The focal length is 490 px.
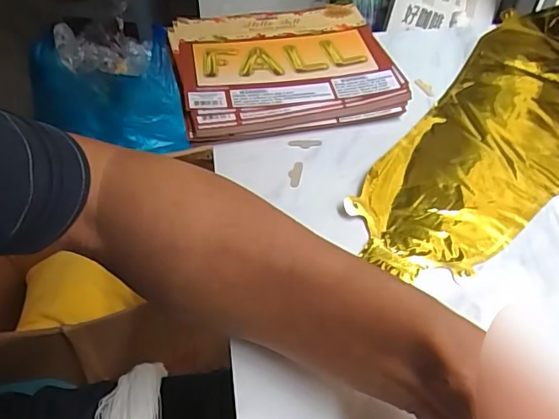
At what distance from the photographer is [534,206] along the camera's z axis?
1.233 ft

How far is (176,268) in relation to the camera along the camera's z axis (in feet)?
0.850

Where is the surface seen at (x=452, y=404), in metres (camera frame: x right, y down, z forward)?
(0.070, 0.079, 0.199)

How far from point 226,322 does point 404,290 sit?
102 millimetres

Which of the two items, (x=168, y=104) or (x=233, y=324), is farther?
(x=168, y=104)

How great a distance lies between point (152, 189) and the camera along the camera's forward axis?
10.56 inches

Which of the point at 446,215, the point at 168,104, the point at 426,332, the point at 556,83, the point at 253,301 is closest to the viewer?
the point at 426,332

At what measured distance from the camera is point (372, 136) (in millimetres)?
424

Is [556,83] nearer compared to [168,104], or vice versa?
[556,83]

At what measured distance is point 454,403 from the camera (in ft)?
0.649

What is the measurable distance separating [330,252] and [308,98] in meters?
0.225

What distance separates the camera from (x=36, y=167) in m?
0.245

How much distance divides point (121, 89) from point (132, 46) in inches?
3.77

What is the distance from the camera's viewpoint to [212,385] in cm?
48.5

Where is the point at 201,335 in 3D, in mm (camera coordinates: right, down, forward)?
(-100, 163, 630)

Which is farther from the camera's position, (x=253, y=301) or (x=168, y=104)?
(x=168, y=104)

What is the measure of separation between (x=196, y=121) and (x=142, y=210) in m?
0.161

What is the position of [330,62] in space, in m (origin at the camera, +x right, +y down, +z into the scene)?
(0.049, -0.139, 0.467)

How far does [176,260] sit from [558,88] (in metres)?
0.417

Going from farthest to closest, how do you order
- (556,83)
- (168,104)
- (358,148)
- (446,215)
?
(168,104)
(556,83)
(358,148)
(446,215)

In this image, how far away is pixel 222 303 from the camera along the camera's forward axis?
0.259 metres

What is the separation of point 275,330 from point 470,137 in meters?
0.270

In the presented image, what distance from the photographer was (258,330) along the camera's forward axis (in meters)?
0.263
